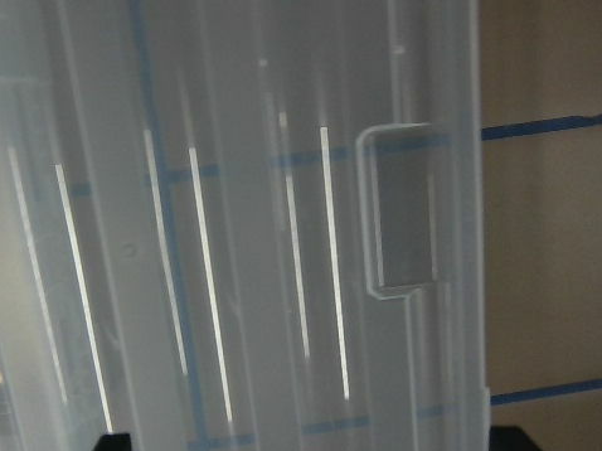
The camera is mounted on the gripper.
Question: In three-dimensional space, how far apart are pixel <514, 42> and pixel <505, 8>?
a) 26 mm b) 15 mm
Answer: a

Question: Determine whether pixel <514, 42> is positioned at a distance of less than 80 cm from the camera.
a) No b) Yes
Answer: b

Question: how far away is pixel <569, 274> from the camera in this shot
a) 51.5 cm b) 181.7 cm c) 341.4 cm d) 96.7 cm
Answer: a

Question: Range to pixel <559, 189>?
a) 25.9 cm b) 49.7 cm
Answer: b

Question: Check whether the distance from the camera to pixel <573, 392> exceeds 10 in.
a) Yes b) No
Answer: a

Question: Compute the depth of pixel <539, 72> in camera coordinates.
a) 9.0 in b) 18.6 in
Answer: b

